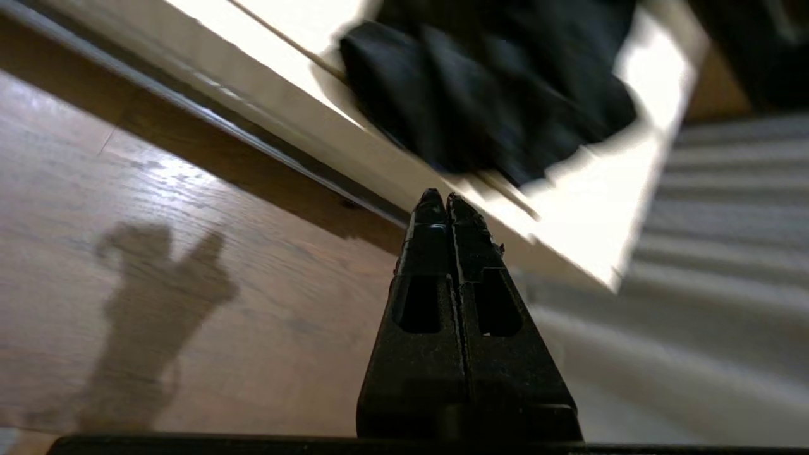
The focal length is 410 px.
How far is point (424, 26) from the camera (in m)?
0.207
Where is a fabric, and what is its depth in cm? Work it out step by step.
Location: (487, 87)
Edge pixels: (354, 92), (627, 92)
Size in pixels = 627 - 354 = 273 px
Real size ≈ 15.8 cm
Distance = focal length · real size / size in pixels = 410 · 15.8 / 273 = 23.7 cm
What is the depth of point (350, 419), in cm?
76.8
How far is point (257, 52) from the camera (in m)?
0.234
